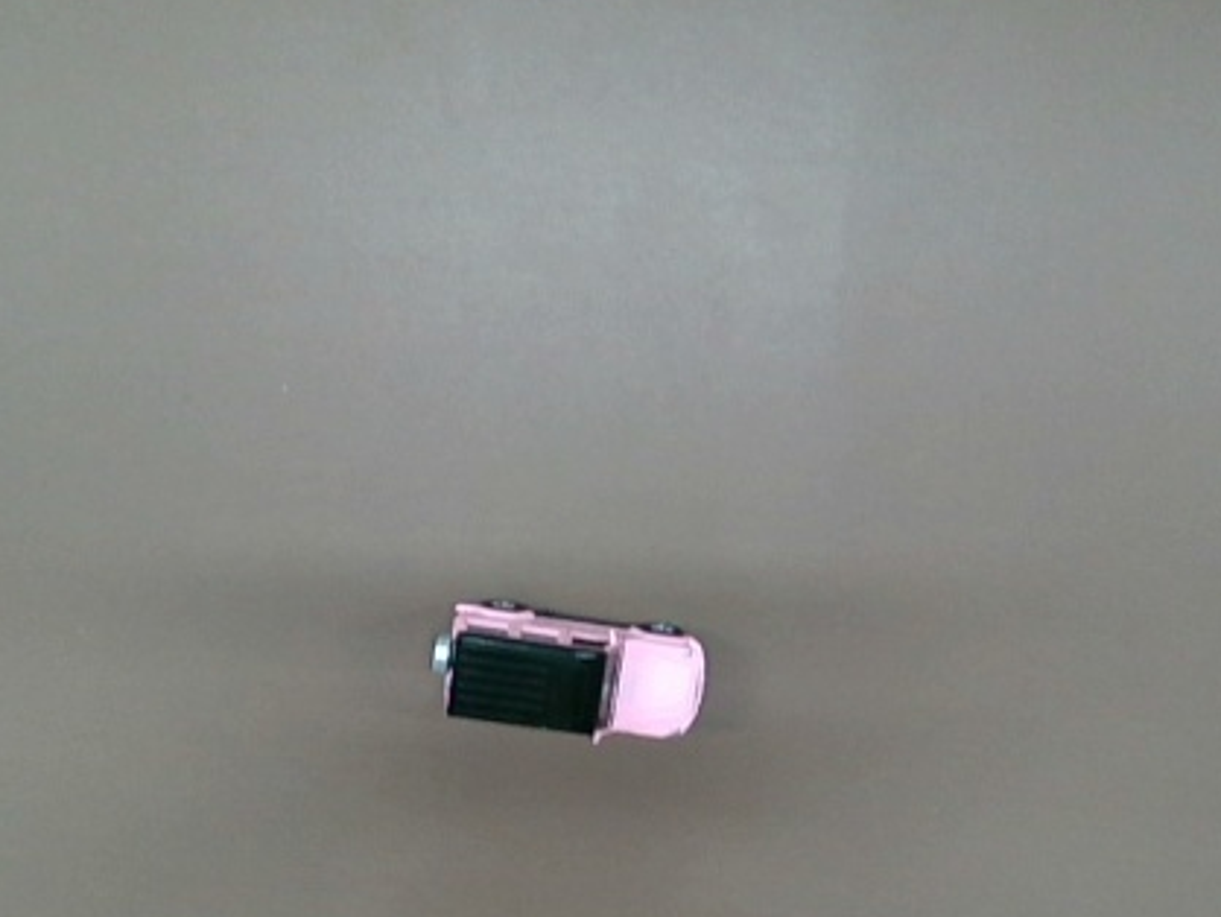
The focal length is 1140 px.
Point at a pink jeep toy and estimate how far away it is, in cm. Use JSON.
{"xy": [521, 667], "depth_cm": 53.1}
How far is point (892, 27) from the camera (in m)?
0.532
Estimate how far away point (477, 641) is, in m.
0.529
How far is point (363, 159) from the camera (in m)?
0.544
